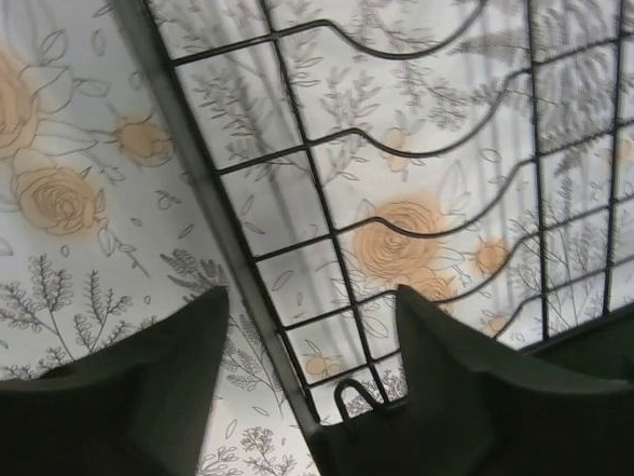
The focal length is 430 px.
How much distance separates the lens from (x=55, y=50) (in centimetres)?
13.8

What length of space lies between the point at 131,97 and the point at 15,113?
0.125 feet

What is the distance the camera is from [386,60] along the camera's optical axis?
165 millimetres

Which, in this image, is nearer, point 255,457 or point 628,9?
point 628,9

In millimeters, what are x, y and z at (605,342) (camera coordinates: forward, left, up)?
(211, -145, -53)

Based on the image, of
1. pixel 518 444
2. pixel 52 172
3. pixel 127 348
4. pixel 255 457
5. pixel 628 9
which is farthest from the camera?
pixel 255 457

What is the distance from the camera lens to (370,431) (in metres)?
0.204

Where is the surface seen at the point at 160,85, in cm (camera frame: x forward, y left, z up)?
(14.9, 5.6, 5.4)

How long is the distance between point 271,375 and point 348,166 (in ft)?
0.367

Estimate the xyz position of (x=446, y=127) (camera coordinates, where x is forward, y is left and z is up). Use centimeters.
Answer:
(18.3, -5.6, 4.8)

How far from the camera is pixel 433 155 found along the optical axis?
7.37 inches

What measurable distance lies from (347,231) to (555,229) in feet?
0.380

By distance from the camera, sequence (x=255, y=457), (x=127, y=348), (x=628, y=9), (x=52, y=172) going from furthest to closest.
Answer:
(x=255, y=457), (x=628, y=9), (x=52, y=172), (x=127, y=348)

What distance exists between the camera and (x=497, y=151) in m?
0.194

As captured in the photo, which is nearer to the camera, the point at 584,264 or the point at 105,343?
the point at 105,343

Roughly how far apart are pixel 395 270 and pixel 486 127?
0.077m

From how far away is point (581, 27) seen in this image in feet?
0.590

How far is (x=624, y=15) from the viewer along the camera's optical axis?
18.2 cm

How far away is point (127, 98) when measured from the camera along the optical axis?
149 millimetres

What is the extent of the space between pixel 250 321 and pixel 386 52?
0.130 metres

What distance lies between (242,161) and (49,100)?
0.069 metres

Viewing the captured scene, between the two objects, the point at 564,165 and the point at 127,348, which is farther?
the point at 564,165

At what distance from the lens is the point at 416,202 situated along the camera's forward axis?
0.195 m
